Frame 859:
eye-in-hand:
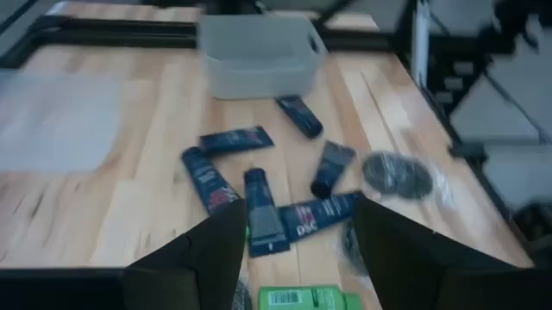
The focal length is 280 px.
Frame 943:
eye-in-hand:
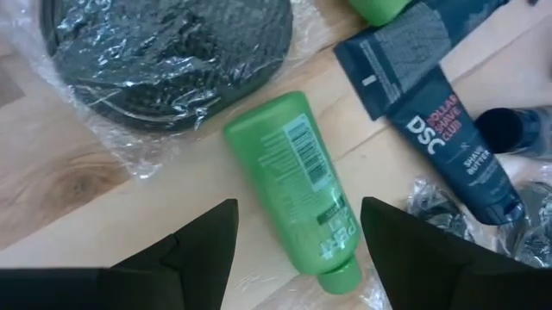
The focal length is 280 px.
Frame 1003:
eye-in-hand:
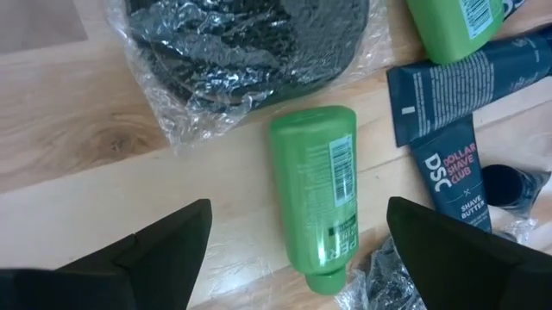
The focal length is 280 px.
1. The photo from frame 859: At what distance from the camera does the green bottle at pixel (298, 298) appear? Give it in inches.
I'd say 10in.
